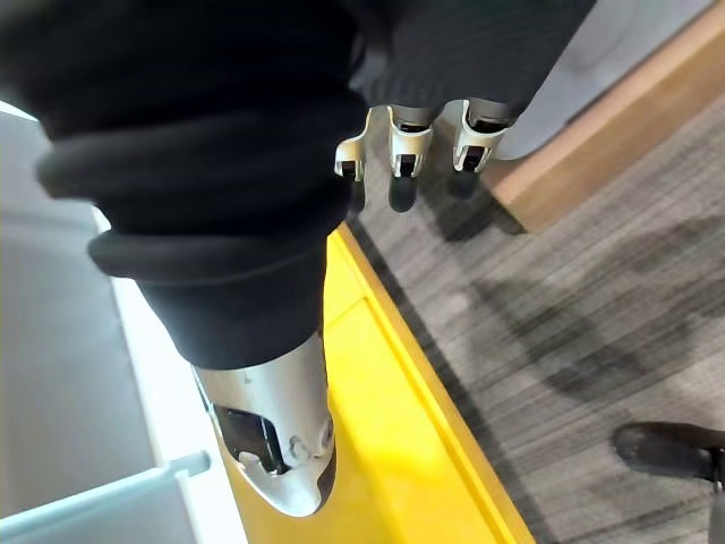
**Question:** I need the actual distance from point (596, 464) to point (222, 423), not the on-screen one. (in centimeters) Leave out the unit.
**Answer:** 64.1

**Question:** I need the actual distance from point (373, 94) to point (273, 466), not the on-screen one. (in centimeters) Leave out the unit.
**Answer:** 8.6

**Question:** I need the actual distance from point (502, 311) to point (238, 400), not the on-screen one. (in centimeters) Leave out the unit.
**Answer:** 61.1

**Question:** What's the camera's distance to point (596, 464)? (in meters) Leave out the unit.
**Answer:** 0.516

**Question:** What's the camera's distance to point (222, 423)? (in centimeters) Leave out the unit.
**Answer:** 7.6

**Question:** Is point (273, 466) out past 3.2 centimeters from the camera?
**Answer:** yes

